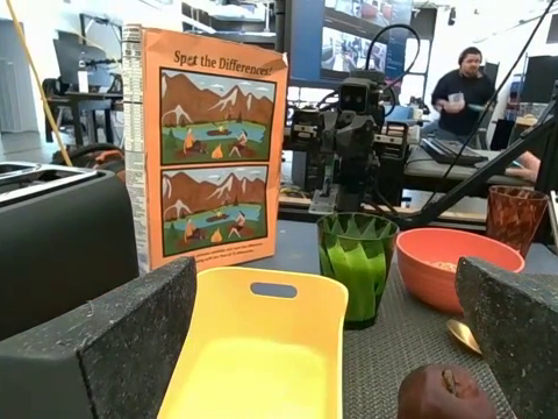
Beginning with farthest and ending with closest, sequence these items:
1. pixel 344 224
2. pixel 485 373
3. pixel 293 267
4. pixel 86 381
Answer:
pixel 293 267
pixel 344 224
pixel 485 373
pixel 86 381

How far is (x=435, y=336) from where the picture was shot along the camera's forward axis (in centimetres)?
40.8

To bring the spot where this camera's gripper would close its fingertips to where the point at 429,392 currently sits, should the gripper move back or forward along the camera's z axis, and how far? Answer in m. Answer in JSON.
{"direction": "forward", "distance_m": 0.128}

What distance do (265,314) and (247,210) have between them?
0.206m

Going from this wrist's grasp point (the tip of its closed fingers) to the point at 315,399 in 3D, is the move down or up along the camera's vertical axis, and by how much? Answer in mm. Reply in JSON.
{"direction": "down", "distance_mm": 143}

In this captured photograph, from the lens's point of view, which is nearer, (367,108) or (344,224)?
(344,224)

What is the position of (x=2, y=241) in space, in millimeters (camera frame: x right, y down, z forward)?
(-155, 18, 215)

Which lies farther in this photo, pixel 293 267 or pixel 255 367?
pixel 293 267

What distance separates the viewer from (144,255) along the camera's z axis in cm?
48.5

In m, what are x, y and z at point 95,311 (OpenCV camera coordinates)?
(-0.036, 0.020, 0.075)

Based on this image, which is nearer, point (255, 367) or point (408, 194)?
point (255, 367)

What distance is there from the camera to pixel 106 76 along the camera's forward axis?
4444 mm

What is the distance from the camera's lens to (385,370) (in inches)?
14.05

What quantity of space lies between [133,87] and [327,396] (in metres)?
0.374

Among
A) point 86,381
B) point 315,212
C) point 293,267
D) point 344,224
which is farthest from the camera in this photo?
point 315,212

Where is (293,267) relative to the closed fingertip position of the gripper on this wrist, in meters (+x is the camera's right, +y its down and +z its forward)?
(0.008, 0.067, 0.461)

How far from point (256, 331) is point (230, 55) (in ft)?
1.086

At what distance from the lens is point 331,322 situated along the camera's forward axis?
35.9 cm

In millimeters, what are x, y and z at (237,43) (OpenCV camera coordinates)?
(-51, -208, 475)

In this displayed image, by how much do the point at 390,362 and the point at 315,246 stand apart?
0.303 m

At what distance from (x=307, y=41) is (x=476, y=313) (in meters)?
1.042

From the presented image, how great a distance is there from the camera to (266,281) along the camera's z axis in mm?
376

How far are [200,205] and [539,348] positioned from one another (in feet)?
1.522

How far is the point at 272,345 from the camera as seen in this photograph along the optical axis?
0.383m

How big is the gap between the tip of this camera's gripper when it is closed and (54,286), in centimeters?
21.8

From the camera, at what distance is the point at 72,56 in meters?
4.336

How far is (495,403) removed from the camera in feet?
1.039
